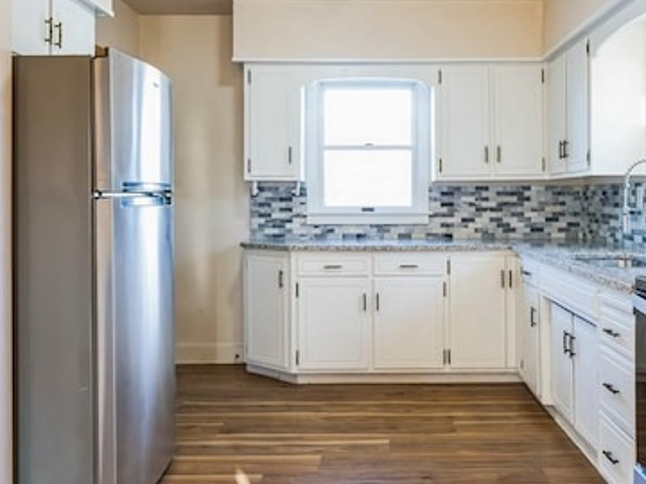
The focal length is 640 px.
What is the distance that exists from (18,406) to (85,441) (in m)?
0.26

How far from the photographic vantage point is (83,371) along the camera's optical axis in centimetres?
235

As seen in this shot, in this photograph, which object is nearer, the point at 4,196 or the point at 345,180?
the point at 4,196

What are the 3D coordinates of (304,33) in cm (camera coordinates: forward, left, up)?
(420, 12, 139)

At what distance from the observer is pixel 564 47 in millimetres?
3760

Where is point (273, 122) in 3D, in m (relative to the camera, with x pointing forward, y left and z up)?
(4.31, 0.33, 0.81)

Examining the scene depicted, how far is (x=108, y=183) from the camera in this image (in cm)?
233

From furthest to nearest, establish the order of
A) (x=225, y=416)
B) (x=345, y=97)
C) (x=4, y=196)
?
1. (x=345, y=97)
2. (x=225, y=416)
3. (x=4, y=196)

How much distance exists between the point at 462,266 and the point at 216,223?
1.82 meters

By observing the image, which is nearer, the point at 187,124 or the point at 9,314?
the point at 9,314

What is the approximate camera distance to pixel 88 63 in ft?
7.46

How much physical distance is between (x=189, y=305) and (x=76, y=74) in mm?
2686

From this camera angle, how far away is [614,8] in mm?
2931

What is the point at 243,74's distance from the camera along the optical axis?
4.58 meters

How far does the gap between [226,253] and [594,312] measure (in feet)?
9.19

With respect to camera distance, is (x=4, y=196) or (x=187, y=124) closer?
(x=4, y=196)

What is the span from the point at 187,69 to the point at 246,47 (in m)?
0.66

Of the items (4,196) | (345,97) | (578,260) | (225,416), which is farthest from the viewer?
(345,97)

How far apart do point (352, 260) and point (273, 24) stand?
1654 mm

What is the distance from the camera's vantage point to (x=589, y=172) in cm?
339

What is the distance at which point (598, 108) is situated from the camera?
3.31 m

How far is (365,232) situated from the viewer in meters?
4.57

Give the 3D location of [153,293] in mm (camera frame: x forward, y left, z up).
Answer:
(2635, 668, -199)
